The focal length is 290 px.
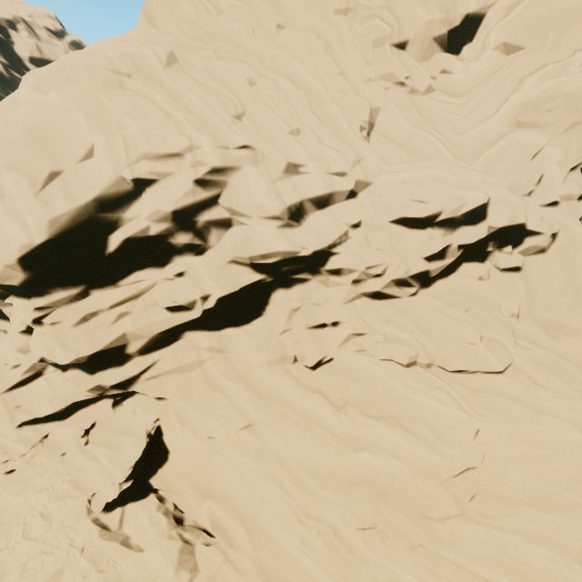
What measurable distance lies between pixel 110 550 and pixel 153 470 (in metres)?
2.93

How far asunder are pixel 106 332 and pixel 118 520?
24.7ft

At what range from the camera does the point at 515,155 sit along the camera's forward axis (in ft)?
43.1

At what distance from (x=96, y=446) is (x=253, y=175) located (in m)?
13.9

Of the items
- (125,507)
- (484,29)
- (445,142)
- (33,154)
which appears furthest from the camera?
(484,29)

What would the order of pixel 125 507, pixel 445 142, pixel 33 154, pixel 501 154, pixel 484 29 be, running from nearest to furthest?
1. pixel 33 154
2. pixel 125 507
3. pixel 501 154
4. pixel 445 142
5. pixel 484 29

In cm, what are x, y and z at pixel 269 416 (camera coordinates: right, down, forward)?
(-95, 554, 1290)

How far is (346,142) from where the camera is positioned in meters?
13.5

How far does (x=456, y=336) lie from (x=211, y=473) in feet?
39.5

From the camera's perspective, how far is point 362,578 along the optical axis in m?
9.58

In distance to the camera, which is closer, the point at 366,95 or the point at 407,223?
the point at 407,223

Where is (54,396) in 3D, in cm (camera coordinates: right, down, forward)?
(-1130, 501, 1388)

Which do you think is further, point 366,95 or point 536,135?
point 366,95

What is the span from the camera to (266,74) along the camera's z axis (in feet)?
45.6

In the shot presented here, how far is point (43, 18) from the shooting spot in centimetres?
5950

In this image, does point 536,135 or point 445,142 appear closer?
point 536,135

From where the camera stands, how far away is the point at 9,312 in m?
13.0

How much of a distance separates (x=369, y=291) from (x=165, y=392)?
10471mm

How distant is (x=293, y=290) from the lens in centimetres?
1308

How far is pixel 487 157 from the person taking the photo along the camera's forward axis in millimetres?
13930

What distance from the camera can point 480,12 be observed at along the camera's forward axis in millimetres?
15586

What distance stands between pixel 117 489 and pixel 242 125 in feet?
51.5

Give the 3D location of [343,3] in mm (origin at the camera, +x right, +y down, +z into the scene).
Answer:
(2897, -15949, 16125)
